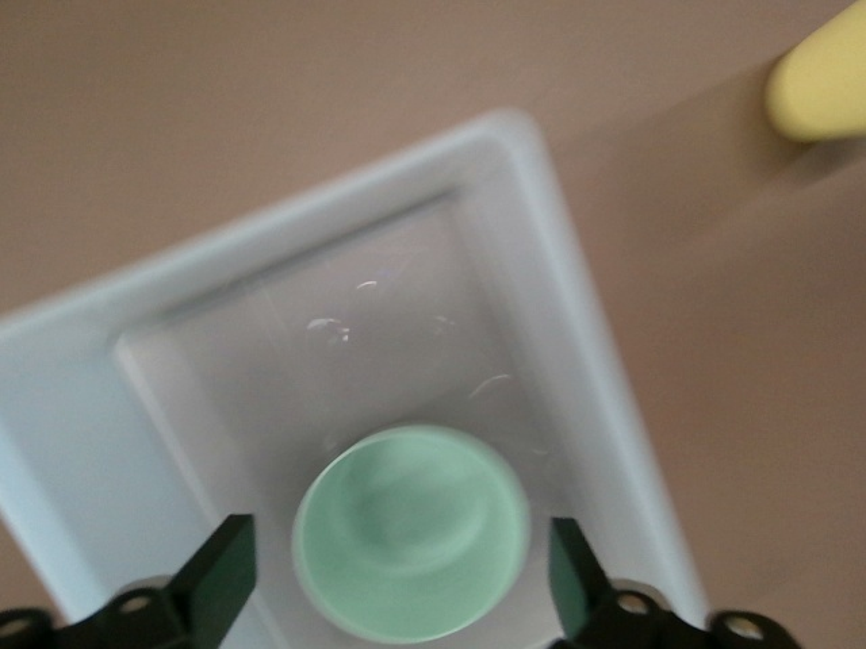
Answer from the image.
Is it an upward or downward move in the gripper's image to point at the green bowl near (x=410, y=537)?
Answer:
down
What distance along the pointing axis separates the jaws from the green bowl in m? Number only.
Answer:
0.154
